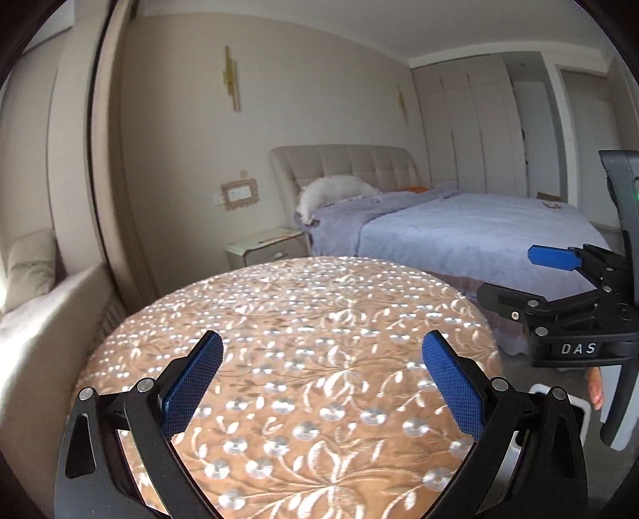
* **the spot at pixel (266, 285) z distance from camera:** 23.1 inches
* **range the spot at pixel (165, 119) to the spot at pixel (281, 420):** 70.5 inches
* **the spot at pixel (298, 140) compared to the spot at pixel (165, 119), nearer:** the spot at pixel (165, 119)
* **the spot at pixel (281, 420) z distance from camera:** 8.8 inches
* **the spot at pixel (465, 155) depth estimate:** 108.4 inches
* **the spot at pixel (124, 244) distance from viewpoint:** 33.1 inches
* **the spot at pixel (270, 249) z distance from camera:** 58.6 inches
